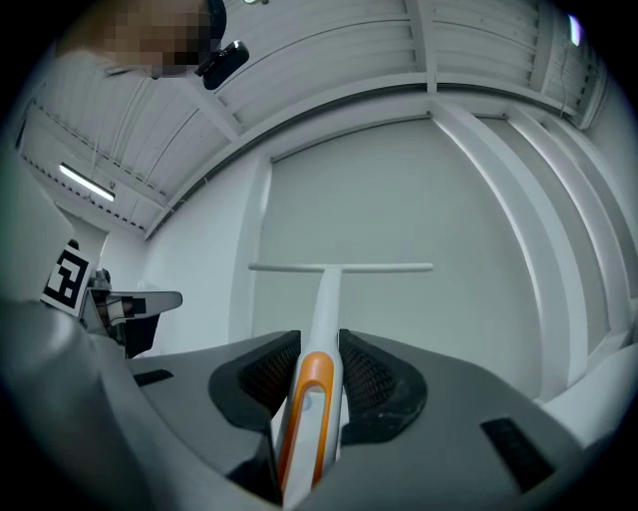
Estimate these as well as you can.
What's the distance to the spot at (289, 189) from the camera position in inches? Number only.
41.1
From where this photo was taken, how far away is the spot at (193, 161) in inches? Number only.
53.3
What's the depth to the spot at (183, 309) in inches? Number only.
33.9
